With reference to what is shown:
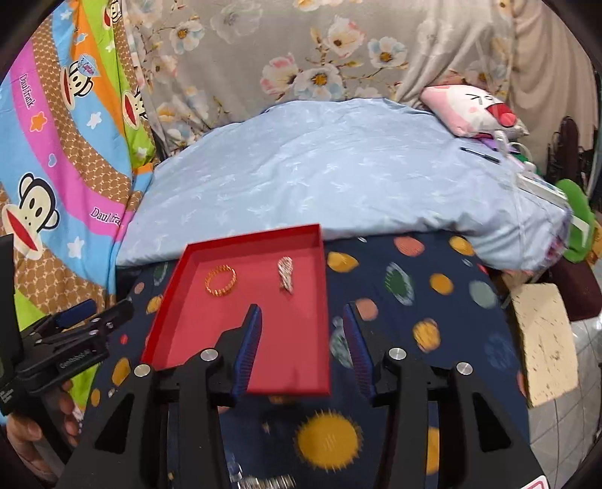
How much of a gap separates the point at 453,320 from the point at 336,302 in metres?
0.162

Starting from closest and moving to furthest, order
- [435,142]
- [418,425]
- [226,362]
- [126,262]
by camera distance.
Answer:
[418,425] < [226,362] < [126,262] < [435,142]

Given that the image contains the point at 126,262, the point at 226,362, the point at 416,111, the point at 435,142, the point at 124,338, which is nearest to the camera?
the point at 226,362

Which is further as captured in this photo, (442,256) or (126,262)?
(126,262)

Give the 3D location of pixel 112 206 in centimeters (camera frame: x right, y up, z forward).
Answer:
(-54.9, 13.5, 50.0)

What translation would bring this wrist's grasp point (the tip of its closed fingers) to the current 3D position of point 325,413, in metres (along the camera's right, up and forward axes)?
(0.023, -0.134, 0.076)

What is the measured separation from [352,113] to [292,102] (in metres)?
0.284

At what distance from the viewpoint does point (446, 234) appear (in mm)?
356

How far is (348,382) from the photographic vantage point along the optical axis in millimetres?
227

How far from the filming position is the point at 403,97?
2.593 ft

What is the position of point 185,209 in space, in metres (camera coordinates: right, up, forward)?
(-0.275, 0.103, 0.497)

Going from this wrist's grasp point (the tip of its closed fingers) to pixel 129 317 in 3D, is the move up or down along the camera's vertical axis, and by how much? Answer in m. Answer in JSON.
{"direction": "down", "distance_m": 0.020}

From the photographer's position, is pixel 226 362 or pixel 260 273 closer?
pixel 226 362

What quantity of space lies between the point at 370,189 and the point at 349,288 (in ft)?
0.705

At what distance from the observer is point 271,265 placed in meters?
0.374

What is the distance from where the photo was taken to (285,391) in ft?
0.628

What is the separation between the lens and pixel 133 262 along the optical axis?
42.0 centimetres

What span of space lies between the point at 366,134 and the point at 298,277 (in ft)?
1.840

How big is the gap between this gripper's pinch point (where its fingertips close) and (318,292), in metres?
0.195

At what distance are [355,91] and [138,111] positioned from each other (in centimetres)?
95.0

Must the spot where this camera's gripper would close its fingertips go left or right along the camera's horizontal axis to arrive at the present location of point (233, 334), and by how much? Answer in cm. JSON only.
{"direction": "left", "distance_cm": 2.9}

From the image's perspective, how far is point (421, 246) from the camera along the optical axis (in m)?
0.341

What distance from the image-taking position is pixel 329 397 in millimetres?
219

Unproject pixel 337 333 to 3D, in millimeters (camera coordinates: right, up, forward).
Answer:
(43, -99, 273)

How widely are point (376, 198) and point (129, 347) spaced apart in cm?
52.1

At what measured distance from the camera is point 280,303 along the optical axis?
12.61 inches

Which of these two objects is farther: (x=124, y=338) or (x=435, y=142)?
(x=435, y=142)
